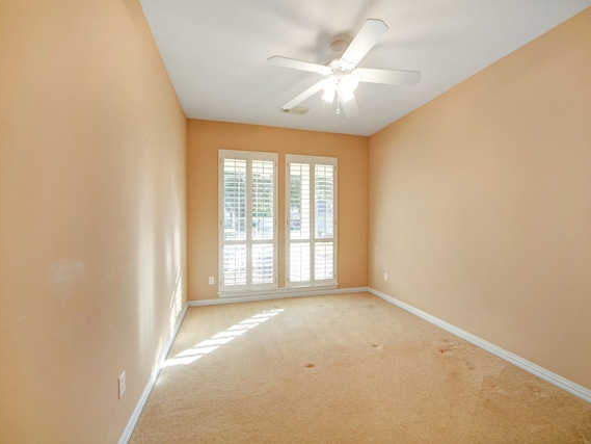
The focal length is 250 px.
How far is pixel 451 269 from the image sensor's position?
286cm

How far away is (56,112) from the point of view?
2.78 ft

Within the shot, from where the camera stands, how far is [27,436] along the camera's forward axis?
28.3 inches

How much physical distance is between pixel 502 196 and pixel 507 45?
49.7 inches

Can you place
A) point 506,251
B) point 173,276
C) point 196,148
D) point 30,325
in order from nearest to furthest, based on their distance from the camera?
point 30,325
point 506,251
point 173,276
point 196,148

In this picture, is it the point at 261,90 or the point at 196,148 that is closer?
the point at 261,90

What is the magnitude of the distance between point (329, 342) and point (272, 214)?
6.62ft

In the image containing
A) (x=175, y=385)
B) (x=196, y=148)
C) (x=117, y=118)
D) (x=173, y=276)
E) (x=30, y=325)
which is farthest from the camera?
(x=196, y=148)

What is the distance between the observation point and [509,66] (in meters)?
2.23

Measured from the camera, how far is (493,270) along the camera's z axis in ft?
7.88

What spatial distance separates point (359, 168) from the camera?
14.2 ft

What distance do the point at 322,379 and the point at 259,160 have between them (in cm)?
295

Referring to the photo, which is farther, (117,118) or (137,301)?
(137,301)

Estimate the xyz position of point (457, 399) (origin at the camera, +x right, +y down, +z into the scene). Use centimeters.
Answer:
(115, 127, 179)

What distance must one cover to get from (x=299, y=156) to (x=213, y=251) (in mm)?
1992

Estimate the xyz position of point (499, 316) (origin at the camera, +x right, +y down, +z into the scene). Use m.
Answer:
(1.90, 0.88, 2.36)

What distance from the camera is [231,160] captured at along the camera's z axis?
3.70 metres

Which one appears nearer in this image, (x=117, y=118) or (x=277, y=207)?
(x=117, y=118)

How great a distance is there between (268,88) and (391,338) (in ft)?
9.88

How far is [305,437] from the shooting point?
1.48 m

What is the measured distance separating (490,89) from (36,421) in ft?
11.9

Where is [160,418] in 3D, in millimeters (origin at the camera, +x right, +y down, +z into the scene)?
(-876, 1270, 1593)

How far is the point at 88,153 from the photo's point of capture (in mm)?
1048
